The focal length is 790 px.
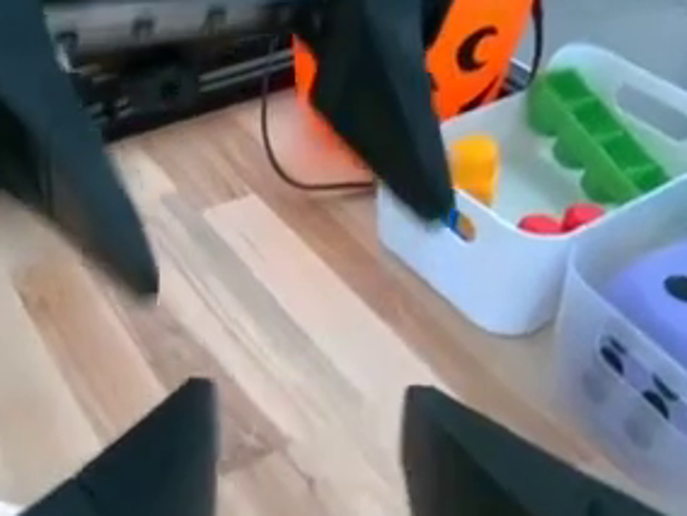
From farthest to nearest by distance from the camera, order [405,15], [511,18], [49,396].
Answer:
1. [511,18]
2. [49,396]
3. [405,15]

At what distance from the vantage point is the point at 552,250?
40.7 centimetres

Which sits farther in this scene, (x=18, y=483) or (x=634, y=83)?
(x=634, y=83)

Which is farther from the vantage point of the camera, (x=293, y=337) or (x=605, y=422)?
(x=293, y=337)

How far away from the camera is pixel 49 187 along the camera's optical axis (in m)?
0.158

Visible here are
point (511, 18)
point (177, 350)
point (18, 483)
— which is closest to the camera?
point (18, 483)

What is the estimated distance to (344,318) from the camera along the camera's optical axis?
1.511ft

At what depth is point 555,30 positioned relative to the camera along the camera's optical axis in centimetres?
282.8

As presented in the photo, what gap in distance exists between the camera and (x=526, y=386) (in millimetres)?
437

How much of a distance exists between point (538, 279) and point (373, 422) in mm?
113

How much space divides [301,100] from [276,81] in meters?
0.033

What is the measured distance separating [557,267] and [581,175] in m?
0.134

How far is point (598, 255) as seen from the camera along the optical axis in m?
0.431

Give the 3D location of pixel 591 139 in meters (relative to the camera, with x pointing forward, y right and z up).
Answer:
(0.511, 0.150, 0.073)

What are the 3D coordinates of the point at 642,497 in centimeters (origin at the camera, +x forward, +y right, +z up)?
(39.3, 14.1, -11.4)

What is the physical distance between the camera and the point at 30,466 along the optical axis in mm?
364

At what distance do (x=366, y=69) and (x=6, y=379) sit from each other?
29.4 cm

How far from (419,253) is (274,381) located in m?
0.124

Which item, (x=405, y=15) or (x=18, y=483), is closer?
(x=405, y=15)

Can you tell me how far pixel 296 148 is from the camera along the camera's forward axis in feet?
1.923

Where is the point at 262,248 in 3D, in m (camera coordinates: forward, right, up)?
(0.500, -0.053, 0.006)

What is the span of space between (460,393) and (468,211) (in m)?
0.096

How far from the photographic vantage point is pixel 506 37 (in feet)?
1.746
